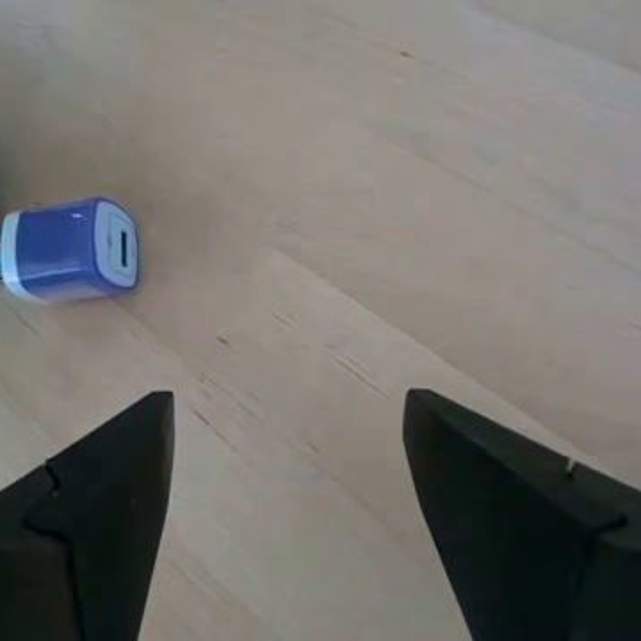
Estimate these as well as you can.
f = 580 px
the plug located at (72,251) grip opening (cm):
3.1
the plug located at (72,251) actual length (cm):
4.3
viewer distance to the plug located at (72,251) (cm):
17.9
